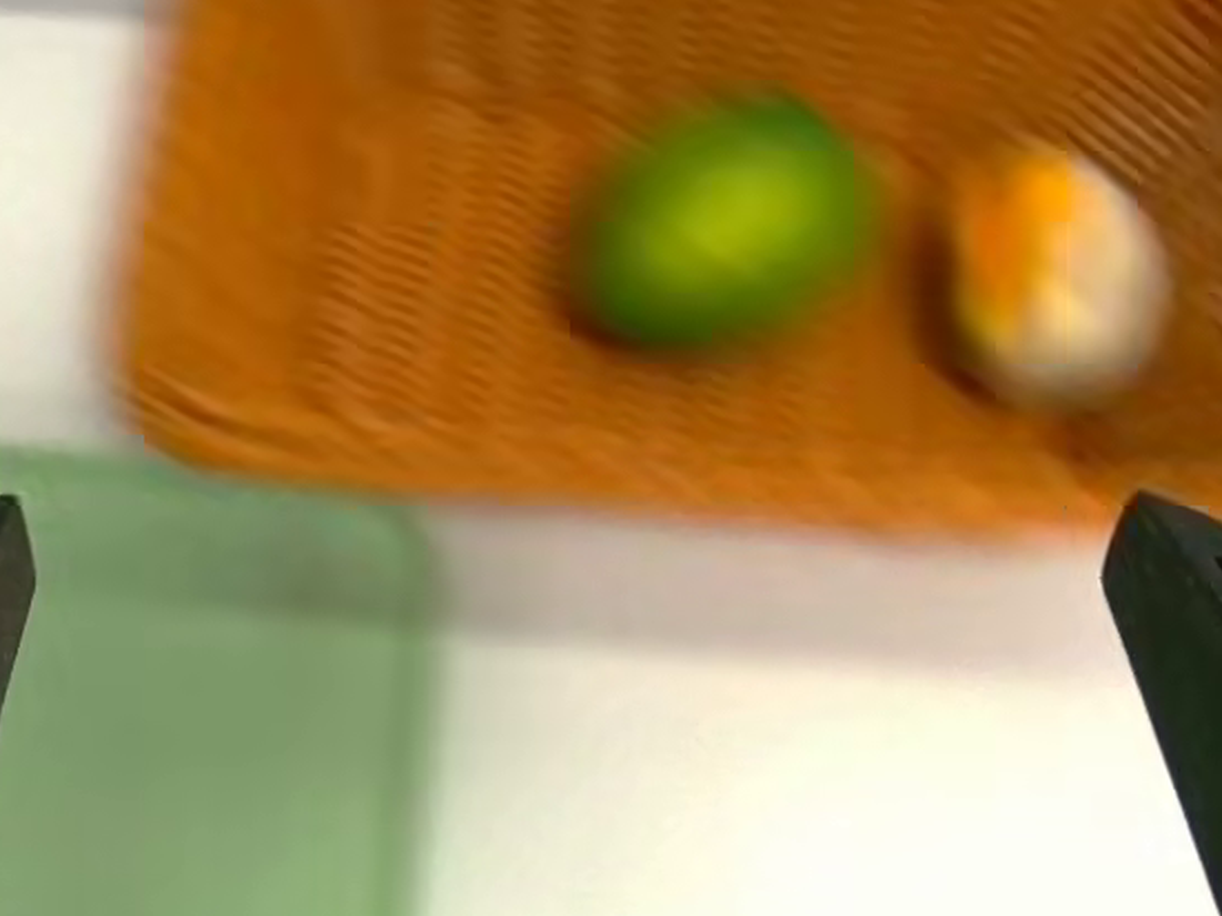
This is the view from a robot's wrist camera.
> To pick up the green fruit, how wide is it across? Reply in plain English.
That'd be about 3.1 in.
